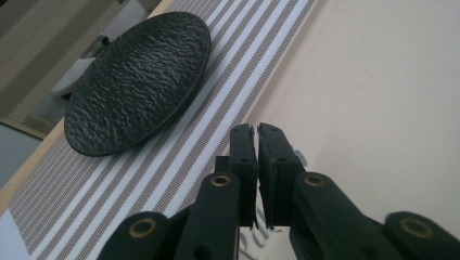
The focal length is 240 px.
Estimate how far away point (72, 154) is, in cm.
28.7
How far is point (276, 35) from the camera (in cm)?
24.3
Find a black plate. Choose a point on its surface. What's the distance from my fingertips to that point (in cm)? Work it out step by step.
Where the fingertips would meet: at (250, 145), depth: about 11.4 cm
Black plate: at (136, 91), depth: about 28.0 cm
Ahead = object depth - fingertip depth = 28.0 - 11.4 = 16.6 cm
Right of the fingertips: about -12.2 cm
Down from the fingertips: about -5.3 cm
Total distance = sqrt(ahead^2 + right^2 + down^2) = sqrt(16.6^2 + (-12.2)^2 + (-5.3)^2) = 21.3 cm
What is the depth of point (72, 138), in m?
0.263
